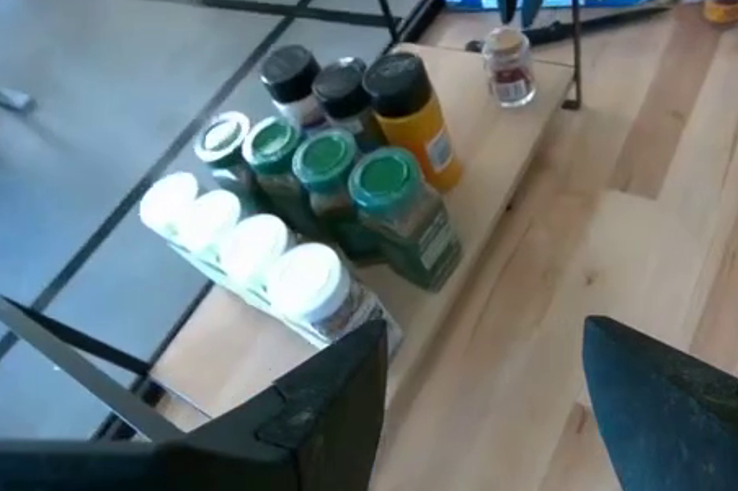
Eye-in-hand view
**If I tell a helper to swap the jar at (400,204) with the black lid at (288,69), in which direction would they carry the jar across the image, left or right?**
Left

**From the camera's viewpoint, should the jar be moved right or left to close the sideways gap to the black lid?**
Left

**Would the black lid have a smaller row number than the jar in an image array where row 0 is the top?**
Yes

